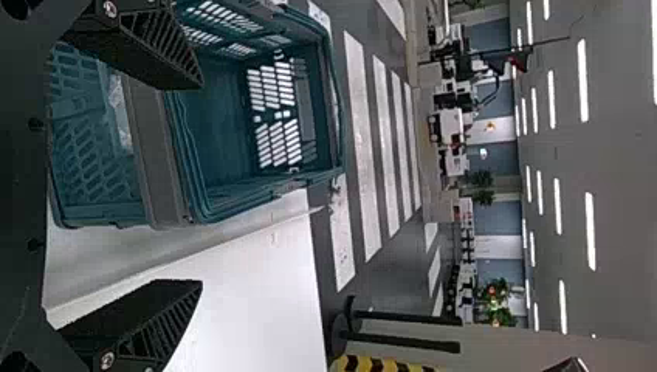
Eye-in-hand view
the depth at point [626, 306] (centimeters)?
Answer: 420.6 centimeters.
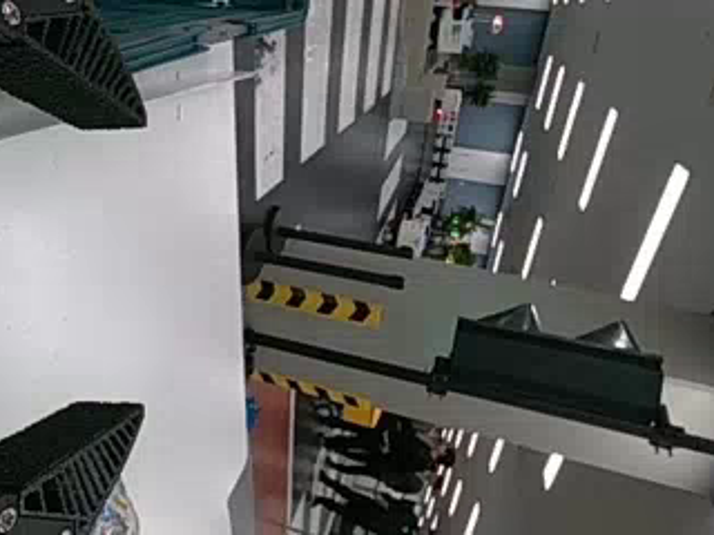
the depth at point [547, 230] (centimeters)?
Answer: 813.7 centimeters.
